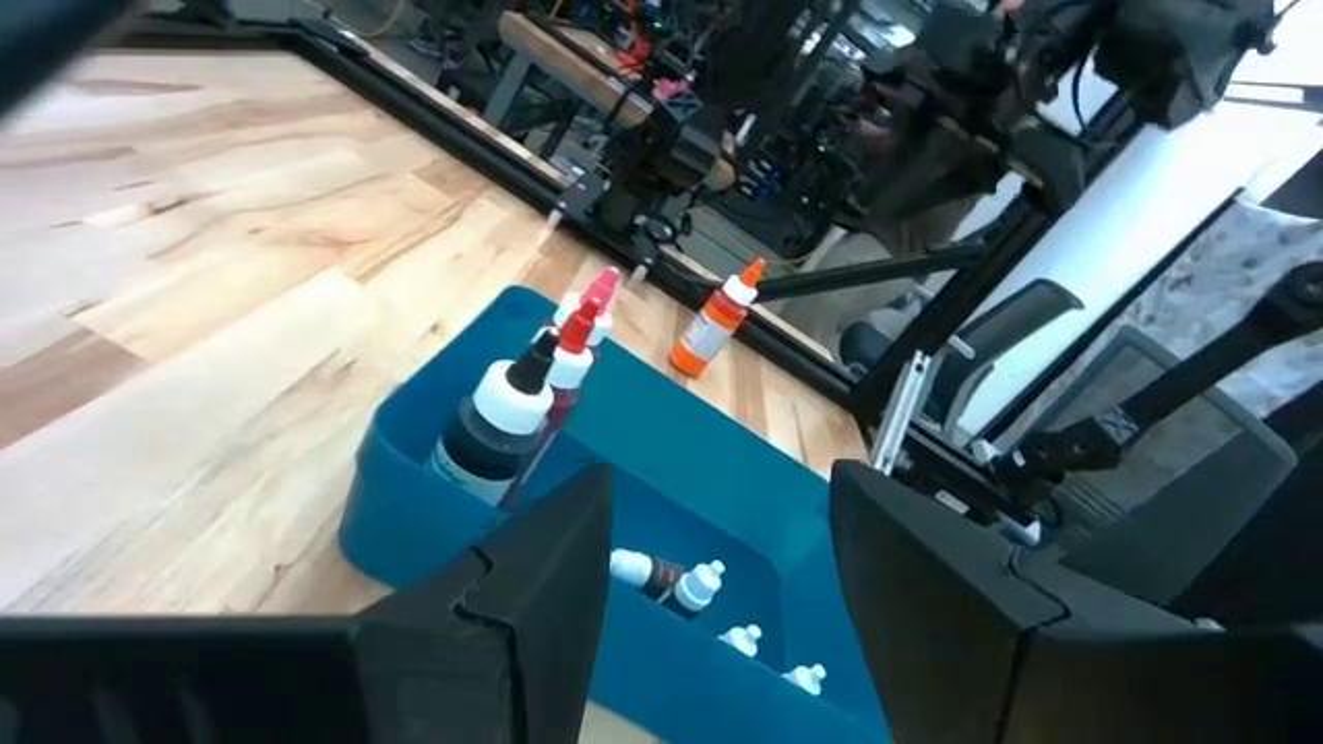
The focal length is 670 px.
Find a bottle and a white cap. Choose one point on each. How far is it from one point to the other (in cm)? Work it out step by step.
Bottle: pixel (724, 313), depth ≈ 58.5 cm
White cap: pixel (511, 410), depth ≈ 24.9 cm
Gap across the image ≈ 12.8 cm
Depth gap = 58.5 - 24.9 = 33.6 cm
Distance = √(gap across the image² + depth gap²) = √(12.8² + 33.6²) = 36.0 cm
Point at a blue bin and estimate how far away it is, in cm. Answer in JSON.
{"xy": [714, 499], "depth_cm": 44.1}
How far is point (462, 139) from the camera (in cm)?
71.3
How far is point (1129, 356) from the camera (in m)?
1.444
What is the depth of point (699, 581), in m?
0.321
